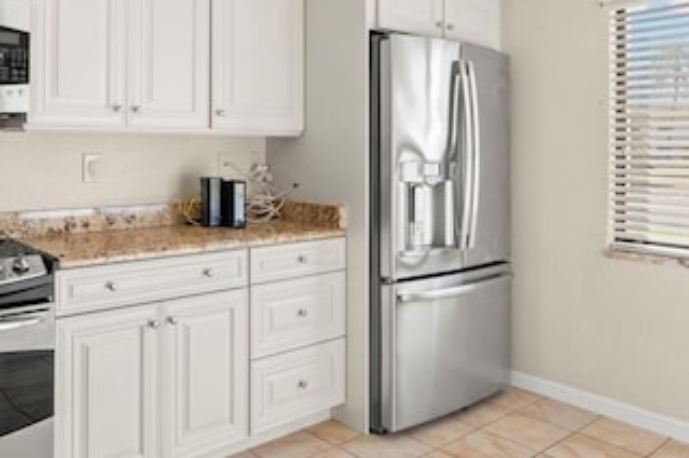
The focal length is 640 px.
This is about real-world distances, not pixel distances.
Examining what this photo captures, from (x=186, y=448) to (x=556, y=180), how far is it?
7.51 ft

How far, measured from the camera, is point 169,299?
257 cm

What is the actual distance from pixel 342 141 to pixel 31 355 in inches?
64.2

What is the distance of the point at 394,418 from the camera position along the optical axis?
313 centimetres

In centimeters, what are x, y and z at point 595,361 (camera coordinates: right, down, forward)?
(131, 68, 349)

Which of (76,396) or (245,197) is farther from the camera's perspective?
(245,197)

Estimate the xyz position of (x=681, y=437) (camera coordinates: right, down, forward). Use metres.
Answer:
(1.59, 0.96, 3.20)

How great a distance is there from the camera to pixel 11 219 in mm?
2695

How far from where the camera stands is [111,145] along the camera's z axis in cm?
297

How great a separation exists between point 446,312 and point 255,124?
1.34 meters

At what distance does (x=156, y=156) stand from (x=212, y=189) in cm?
34

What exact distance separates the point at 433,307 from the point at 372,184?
0.69m

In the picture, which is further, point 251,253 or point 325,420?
point 325,420

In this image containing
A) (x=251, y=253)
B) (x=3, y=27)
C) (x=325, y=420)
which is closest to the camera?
(x=3, y=27)

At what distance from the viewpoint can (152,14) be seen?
8.87ft

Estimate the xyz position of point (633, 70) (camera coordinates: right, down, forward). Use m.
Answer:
(1.45, -0.81, 3.19)

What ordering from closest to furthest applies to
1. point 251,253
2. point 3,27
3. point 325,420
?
point 3,27
point 251,253
point 325,420

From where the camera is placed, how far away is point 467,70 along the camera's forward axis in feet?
10.5

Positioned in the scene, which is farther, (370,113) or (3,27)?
(370,113)

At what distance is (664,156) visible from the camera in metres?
3.14

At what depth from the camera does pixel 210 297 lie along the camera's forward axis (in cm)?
270

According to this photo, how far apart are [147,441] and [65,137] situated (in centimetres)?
135

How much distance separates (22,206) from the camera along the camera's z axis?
2731 mm
